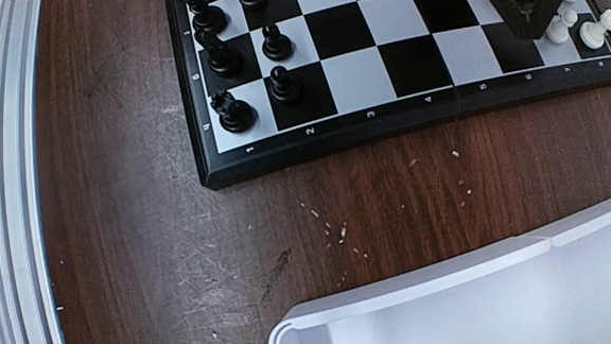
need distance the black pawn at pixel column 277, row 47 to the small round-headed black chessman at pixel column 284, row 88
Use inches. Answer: The Euclidean distance from the black pawn at pixel column 277, row 47 to the small round-headed black chessman at pixel column 284, row 88 measures 1.0in.
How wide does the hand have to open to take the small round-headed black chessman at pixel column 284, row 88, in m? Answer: The real width of the small round-headed black chessman at pixel column 284, row 88 is roughly 0.018m.
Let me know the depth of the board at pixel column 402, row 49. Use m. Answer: The estimated depth of the board at pixel column 402, row 49 from the camera is 0.169m.
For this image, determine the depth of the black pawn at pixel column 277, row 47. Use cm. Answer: The distance between the lens and the black pawn at pixel column 277, row 47 is 17.4cm.
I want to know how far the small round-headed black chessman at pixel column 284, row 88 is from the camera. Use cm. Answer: The range from the camera to the small round-headed black chessman at pixel column 284, row 88 is 17.2cm.
